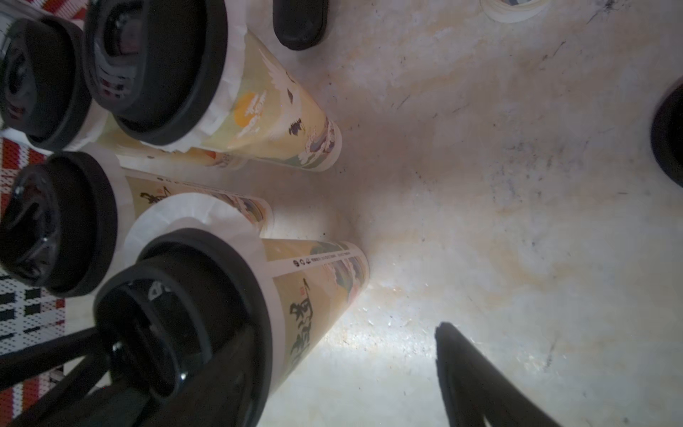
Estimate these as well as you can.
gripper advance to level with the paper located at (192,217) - 1 inch
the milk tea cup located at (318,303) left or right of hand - left
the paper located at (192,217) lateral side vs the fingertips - left
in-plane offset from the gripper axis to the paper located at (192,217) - left 6.6 cm / up 3.9 cm
